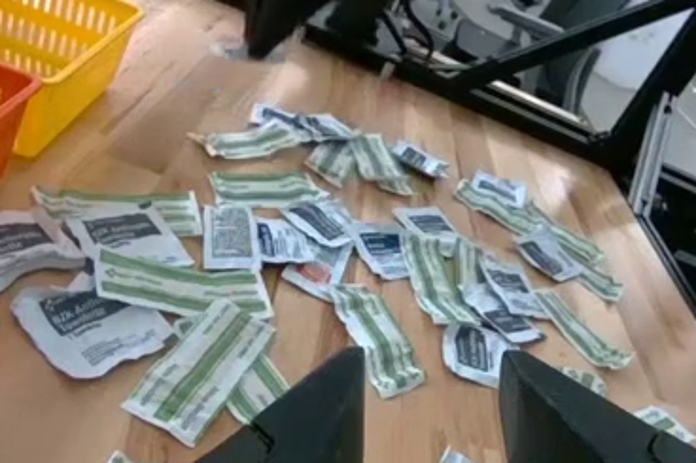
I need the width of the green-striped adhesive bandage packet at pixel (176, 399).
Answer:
approx. 1.3 inches
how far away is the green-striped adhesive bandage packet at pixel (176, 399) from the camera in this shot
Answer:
approx. 10.5 inches
